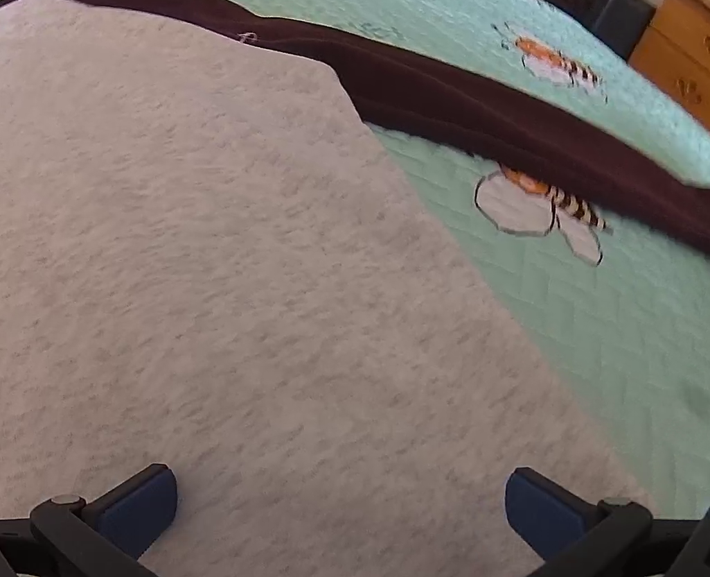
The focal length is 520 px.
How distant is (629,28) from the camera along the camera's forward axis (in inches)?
44.47

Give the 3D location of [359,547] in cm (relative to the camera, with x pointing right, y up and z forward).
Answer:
(0.2, -7.2, 13.1)

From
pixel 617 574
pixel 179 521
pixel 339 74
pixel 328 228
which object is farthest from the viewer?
pixel 339 74

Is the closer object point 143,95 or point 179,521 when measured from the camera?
point 179,521

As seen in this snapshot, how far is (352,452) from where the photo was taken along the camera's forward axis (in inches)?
5.90

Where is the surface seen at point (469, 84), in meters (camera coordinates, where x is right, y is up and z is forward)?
(0.081, 0.146, 0.340)

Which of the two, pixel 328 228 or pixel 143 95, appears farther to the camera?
pixel 143 95

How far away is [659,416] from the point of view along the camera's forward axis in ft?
0.672

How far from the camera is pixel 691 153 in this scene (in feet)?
1.607

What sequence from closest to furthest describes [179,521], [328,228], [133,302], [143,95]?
[179,521] → [133,302] → [328,228] → [143,95]

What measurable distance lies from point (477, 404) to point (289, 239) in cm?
9.4

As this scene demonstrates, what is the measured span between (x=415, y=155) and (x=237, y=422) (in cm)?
19.0

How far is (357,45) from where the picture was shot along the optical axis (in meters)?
0.306

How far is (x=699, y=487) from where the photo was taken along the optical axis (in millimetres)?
184

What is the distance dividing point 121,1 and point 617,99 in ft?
1.698

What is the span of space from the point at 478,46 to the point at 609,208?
25.2 centimetres

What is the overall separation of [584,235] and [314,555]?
0.239 metres

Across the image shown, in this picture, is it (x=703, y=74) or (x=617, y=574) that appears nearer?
(x=617, y=574)

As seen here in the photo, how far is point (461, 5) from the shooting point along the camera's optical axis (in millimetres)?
585

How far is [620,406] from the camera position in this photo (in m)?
0.201

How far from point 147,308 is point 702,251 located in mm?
385

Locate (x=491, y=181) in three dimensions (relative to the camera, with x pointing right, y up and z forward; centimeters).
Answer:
(7.8, 6.3, 28.6)

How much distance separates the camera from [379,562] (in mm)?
129
